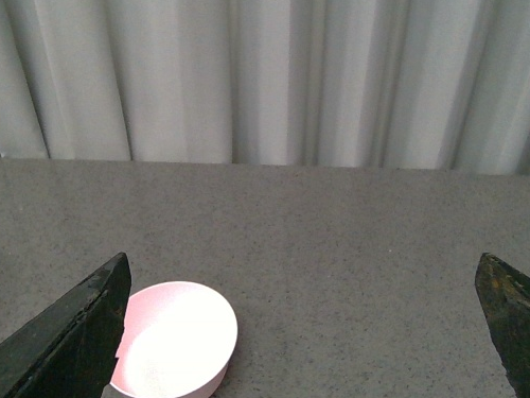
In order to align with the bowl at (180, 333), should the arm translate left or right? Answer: left
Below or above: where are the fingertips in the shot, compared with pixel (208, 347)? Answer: above
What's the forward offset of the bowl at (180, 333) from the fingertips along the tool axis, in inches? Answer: 8.0 in
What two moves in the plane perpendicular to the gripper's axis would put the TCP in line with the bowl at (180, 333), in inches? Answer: left: 3.5 in, down: 11.1 in
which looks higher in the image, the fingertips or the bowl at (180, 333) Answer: the fingertips
